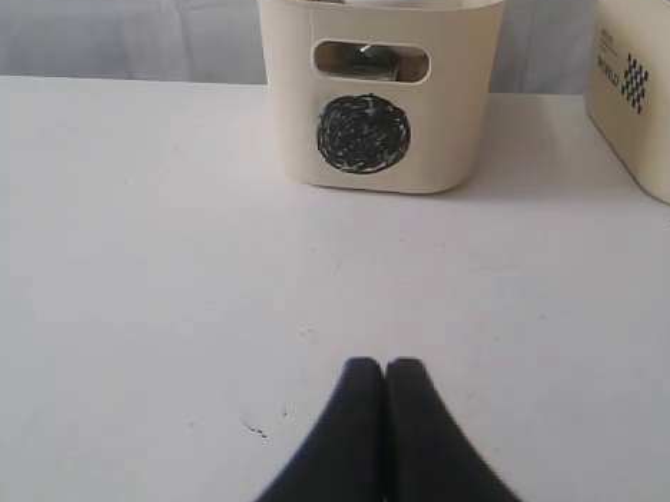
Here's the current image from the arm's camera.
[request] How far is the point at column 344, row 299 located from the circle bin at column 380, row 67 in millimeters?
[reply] 215 millimeters
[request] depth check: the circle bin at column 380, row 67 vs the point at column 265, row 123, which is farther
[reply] the point at column 265, row 123
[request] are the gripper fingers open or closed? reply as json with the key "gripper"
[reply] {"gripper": "closed"}
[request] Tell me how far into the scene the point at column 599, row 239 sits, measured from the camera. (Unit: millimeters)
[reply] 535 millimeters
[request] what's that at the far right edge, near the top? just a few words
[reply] a cream bin with a checkered pattern
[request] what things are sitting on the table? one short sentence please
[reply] there are two cream bins on the white table, one with a black scribbled circle and one with a checkered pattern.
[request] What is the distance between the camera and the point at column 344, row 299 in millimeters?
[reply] 470 millimeters
